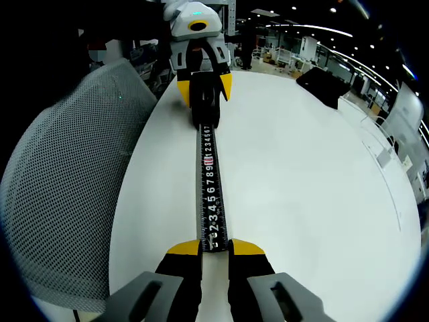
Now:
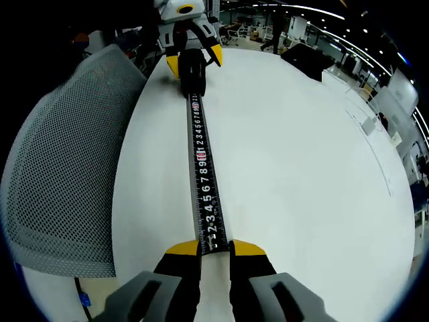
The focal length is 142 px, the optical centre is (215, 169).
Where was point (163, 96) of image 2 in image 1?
[173, 124]
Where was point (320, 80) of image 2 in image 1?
[335, 108]
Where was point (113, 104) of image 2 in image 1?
[119, 126]
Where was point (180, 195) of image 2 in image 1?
hidden
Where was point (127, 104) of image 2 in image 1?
[134, 127]
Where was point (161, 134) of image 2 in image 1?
[167, 169]
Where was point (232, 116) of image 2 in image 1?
[246, 153]
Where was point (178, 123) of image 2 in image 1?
[187, 157]
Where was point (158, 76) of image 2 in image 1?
[169, 98]
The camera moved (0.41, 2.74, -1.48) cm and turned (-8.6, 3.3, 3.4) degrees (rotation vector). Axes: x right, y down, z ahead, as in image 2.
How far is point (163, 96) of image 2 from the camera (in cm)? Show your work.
Match in image 1: (173, 124)
Lens distortion: too large to triangulate
Estimated depth ≈ 23.4 cm
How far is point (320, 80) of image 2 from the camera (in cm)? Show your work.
Match in image 1: (335, 108)
Lens distortion: too large to triangulate
Estimated depth ≈ 35.5 cm
